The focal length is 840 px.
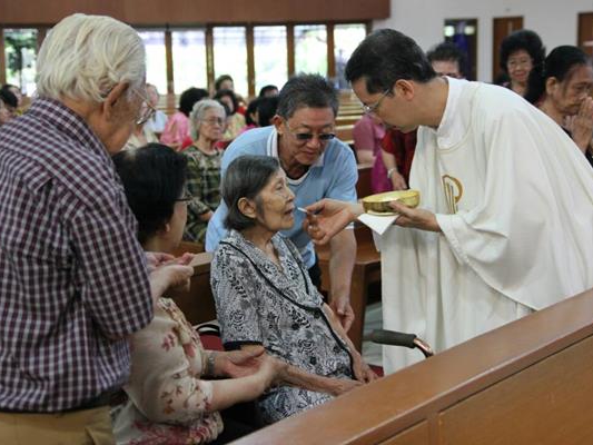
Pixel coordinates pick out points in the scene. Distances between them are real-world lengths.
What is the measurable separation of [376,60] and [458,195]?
0.47 metres

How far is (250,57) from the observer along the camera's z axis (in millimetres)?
16288

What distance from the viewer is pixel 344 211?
258 cm

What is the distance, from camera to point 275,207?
254 centimetres

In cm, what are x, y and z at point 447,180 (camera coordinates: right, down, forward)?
(44, -12, 245)

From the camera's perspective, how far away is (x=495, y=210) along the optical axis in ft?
7.41

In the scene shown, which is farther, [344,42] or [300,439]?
[344,42]

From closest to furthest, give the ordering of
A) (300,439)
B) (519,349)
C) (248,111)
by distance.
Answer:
1. (300,439)
2. (519,349)
3. (248,111)

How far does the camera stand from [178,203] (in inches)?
79.4

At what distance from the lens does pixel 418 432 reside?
4.70ft

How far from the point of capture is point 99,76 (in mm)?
1515

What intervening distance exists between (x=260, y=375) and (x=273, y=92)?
744 centimetres

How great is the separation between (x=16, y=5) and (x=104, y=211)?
44.7ft

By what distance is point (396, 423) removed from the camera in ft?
4.54

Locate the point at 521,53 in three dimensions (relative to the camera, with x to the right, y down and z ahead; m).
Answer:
(1.24, -0.93, 4.64)

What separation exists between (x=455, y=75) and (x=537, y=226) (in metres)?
2.27

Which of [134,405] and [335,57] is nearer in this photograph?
[134,405]

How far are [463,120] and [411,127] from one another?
0.15 meters

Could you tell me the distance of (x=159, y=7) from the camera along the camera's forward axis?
48.6 ft

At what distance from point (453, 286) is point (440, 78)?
61 centimetres

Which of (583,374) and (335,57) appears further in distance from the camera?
(335,57)

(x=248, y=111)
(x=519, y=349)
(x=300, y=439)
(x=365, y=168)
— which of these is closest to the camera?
(x=300, y=439)

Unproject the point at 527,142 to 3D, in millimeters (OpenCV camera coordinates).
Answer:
(619, -213, 2253)
